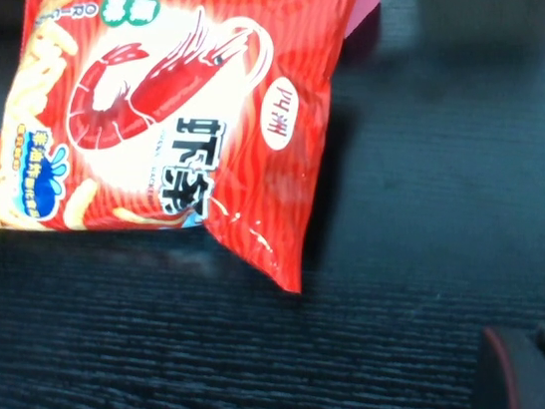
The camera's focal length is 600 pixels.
Tell me the distance between the point at (491,16) and the red shrimp-chip bag @ (166,123). Give it in mm. Digits only. -> 211
What is the depth value of the point at (287,366)? Give it in mm. Digits only. -> 309
Find out if the point at (180,380) is farther than 700 millimetres from the camera -> nope
From where this photo was taken, how far away is the red shrimp-chip bag @ (166,123)? Give it in mm. Digits only. -> 296
What's the range from the camera to the point at (426,79)? Give it in mm. Digits only. -> 359
